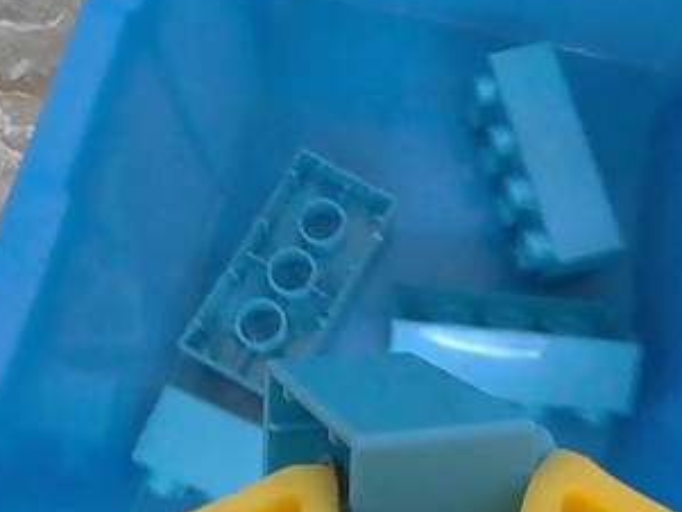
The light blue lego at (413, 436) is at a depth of 8 cm.
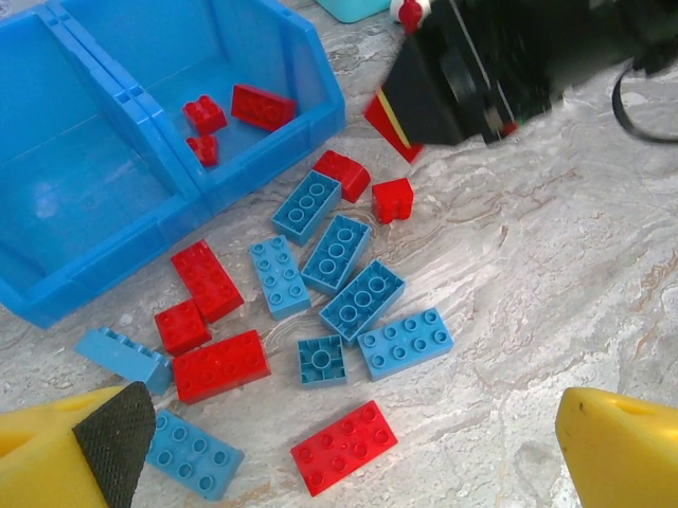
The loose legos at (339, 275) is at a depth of 33 cm.
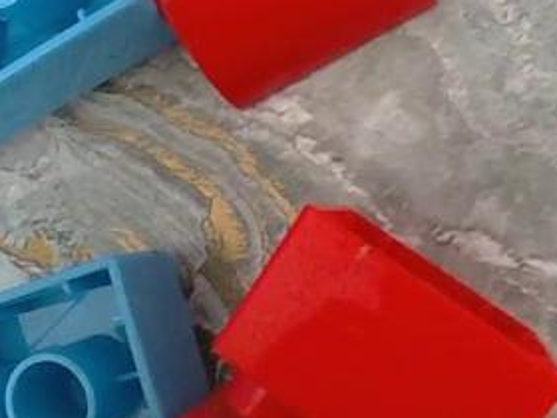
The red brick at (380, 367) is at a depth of 8 cm.
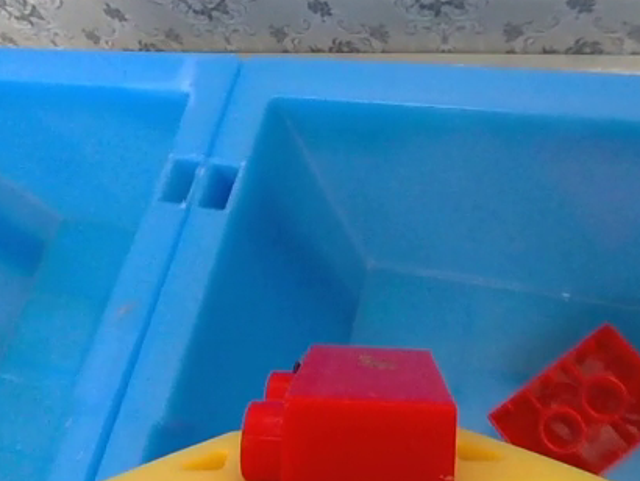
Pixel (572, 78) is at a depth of 13 cm.
